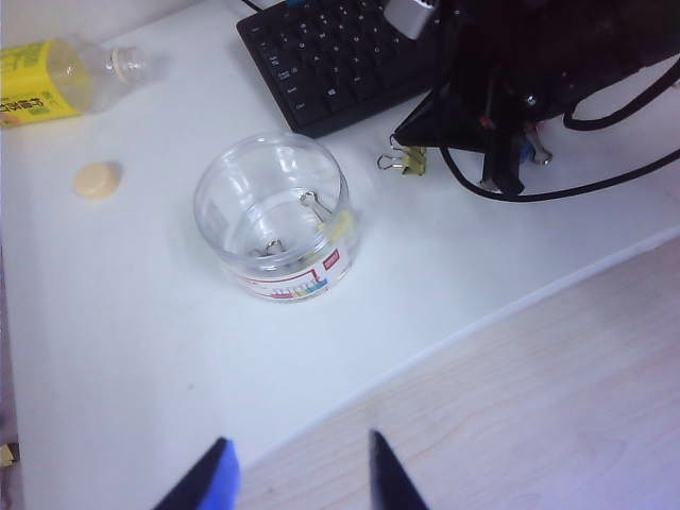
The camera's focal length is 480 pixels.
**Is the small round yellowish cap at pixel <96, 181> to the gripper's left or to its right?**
left

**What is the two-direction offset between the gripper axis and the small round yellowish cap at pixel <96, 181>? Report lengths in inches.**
left: 8.1 inches / down: 2.5 inches

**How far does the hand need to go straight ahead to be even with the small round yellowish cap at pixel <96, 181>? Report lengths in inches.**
approx. 12.6 inches

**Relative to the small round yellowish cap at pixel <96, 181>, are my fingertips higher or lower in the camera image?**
lower

